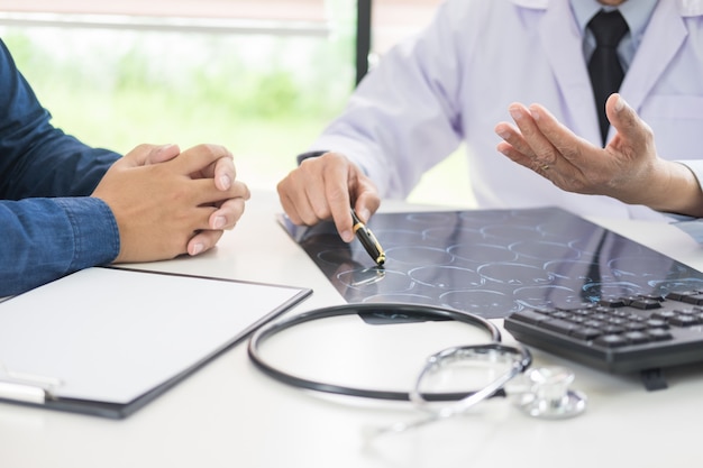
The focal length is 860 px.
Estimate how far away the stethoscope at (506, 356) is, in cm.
60.7
